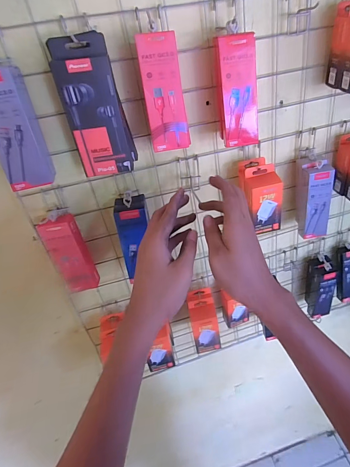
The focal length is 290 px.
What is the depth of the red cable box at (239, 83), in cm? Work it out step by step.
Edge pixels: (233, 34), (242, 146)
Physical span ≈ 16.3 cm
Apparent span = √((242 − 233)² + (146 − 34)²) = 112 px
Distance from the camera = focal length × physical span ÷ apparent span = 290 × 16.3 ÷ 112 = 42.2 cm
